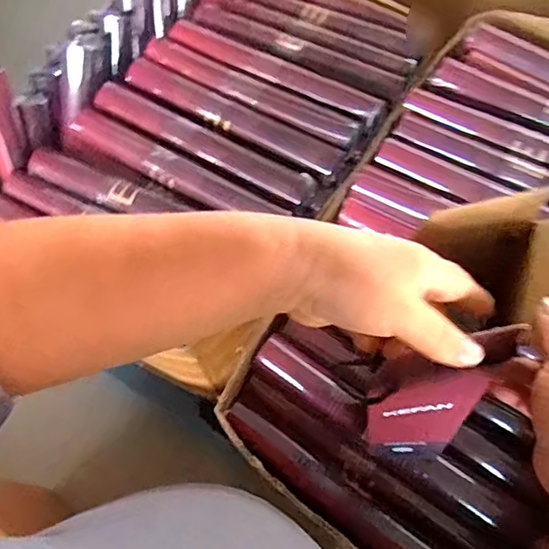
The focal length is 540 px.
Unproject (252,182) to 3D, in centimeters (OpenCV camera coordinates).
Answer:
(-4.0, -17.0, 99.7)

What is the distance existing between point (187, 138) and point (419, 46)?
0.54 metres

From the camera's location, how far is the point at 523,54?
1118 millimetres

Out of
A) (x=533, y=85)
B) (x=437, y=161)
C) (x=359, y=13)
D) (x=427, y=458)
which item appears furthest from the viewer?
(x=359, y=13)

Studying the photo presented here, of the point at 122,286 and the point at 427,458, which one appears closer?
the point at 122,286

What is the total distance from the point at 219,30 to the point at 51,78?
0.37 meters

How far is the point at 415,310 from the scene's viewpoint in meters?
0.28

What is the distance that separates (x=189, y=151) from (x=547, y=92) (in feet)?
2.33

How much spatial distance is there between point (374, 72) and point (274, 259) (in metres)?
0.92

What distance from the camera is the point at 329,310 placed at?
0.972 ft

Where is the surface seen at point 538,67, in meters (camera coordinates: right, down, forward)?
(0.542, -0.425, 1.113)

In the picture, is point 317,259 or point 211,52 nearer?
point 317,259

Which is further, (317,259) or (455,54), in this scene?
(455,54)

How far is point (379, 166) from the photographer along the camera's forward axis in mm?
979

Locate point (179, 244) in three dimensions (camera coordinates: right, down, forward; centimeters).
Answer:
(-5.0, -1.6, 28.2)

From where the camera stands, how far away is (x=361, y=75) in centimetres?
108.4

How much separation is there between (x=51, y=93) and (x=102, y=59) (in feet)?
0.42

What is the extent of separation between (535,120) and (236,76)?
0.57 metres

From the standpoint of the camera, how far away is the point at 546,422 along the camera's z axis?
0.977 ft

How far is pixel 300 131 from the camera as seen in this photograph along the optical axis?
101.6 centimetres

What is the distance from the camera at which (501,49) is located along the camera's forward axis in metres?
1.12

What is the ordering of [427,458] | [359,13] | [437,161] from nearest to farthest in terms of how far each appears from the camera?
[427,458] < [437,161] < [359,13]

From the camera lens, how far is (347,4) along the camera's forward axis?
4.094 feet
